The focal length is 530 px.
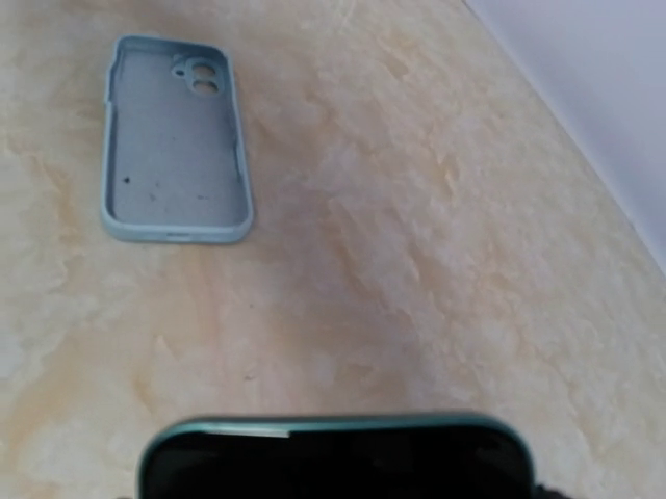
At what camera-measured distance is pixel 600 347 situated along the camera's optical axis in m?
0.347

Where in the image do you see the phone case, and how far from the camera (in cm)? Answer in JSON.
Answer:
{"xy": [174, 156], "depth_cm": 28.4}

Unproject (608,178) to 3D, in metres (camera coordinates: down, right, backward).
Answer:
(-0.074, 0.290, -0.508)

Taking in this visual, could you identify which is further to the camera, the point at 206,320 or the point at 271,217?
the point at 271,217

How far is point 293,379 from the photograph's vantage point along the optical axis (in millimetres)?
241

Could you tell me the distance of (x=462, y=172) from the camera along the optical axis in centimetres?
38.9

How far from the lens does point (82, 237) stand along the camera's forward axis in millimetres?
235

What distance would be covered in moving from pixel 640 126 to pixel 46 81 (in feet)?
1.673

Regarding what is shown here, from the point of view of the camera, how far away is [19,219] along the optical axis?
0.740 ft

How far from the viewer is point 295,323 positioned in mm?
258

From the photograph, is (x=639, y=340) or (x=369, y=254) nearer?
(x=369, y=254)

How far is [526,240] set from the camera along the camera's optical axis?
0.376m

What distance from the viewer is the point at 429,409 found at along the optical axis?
263mm

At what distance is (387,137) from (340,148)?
0.046 metres

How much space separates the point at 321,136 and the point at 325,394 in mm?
174

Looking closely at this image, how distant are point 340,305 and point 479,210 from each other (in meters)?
0.150

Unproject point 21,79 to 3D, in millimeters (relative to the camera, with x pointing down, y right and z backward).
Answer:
(-97, -174, -268)

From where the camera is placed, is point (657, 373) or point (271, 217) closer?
point (271, 217)
